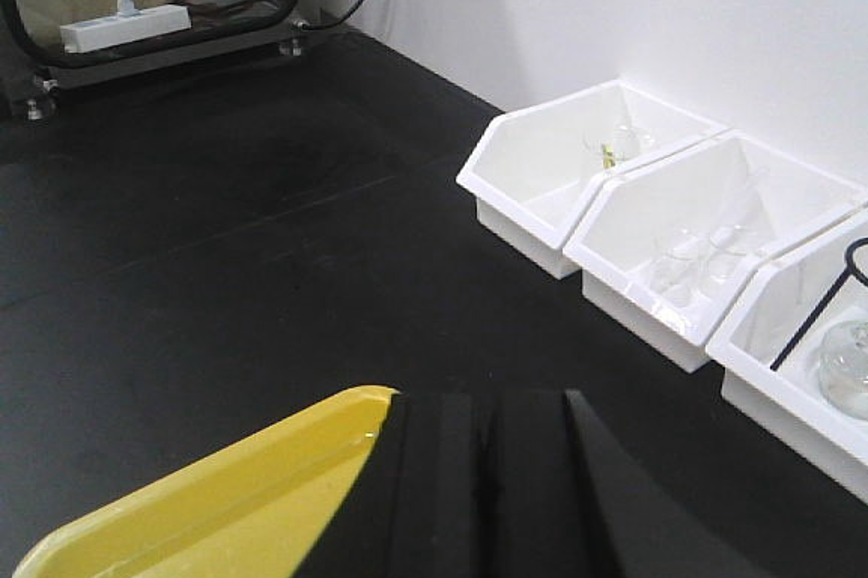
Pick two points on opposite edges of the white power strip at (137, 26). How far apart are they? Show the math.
True size: about 17.1 cm
Endpoints: (63, 42), (188, 16)
Size in the image = sqrt((188 - 63)^2 + (42 - 16)^2) = 128 px
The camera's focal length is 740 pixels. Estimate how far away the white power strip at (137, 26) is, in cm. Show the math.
Depth = focal length * true size / size in the image = 740 * 17.1 / 128 = 98.9 cm
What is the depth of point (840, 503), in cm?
52.9
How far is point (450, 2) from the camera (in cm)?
104.0
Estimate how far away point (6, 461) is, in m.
0.529
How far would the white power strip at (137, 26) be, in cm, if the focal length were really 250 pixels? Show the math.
Depth = focal length * true size / size in the image = 250 * 17.1 / 128 = 33.4 cm
